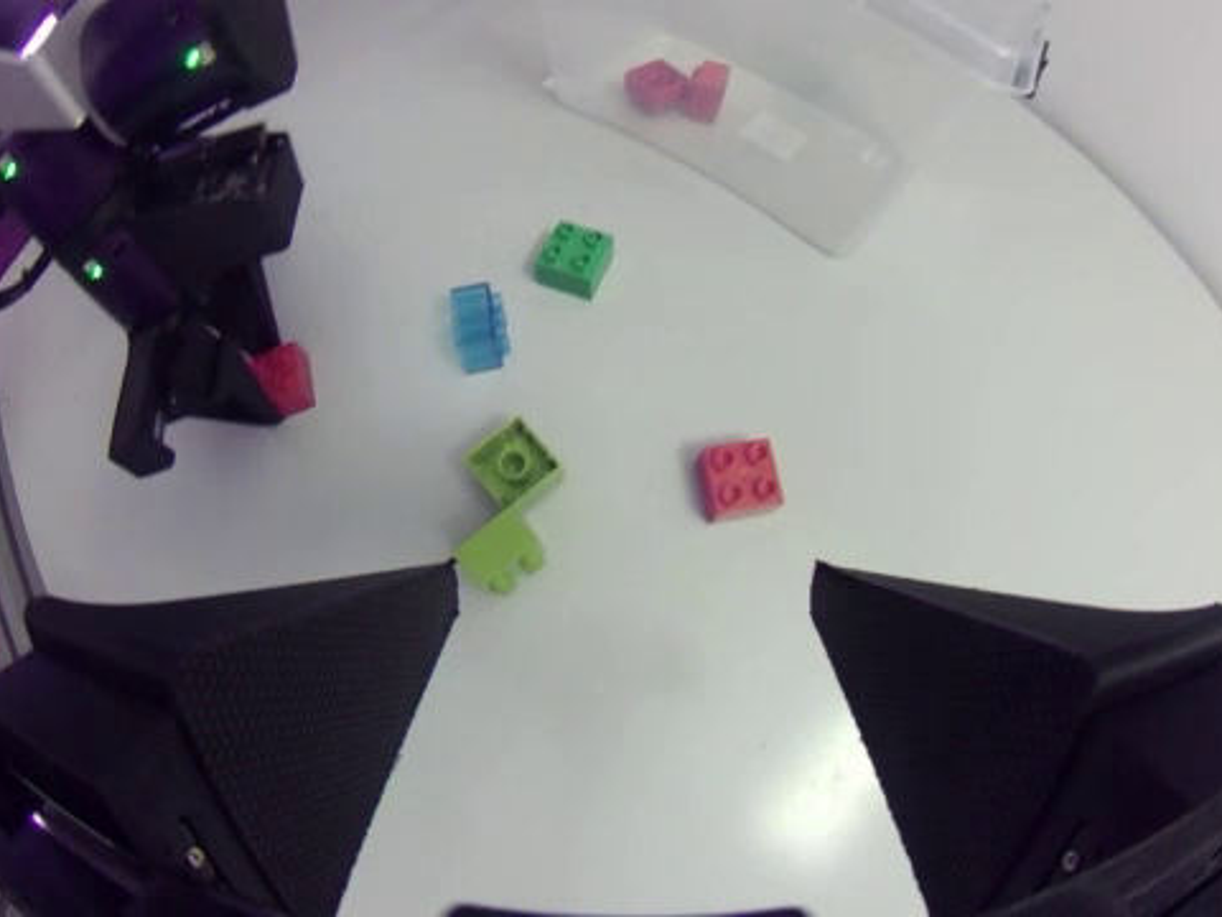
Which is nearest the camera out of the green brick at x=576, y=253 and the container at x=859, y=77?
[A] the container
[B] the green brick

A

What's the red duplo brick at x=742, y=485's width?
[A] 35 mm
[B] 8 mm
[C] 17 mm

A

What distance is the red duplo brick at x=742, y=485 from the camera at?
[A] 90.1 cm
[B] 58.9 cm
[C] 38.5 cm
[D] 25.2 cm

D

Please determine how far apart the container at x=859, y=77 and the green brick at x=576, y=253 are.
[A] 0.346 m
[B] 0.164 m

B

